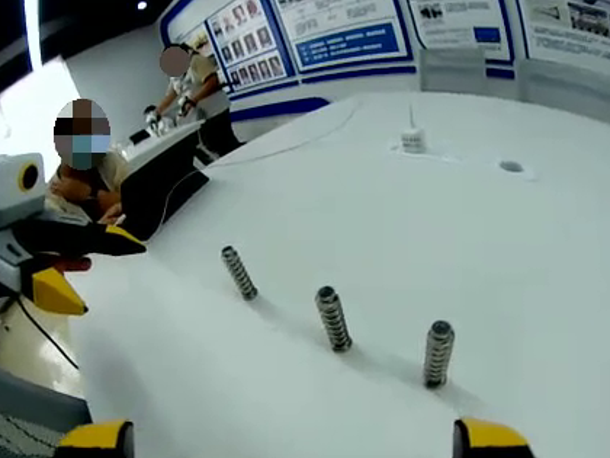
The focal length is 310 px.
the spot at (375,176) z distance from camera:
18 inches.
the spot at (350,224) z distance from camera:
14 inches.
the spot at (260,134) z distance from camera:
144 inches.
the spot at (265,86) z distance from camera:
122 inches.
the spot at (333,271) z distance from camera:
12 inches.
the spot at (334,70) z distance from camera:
96 inches.
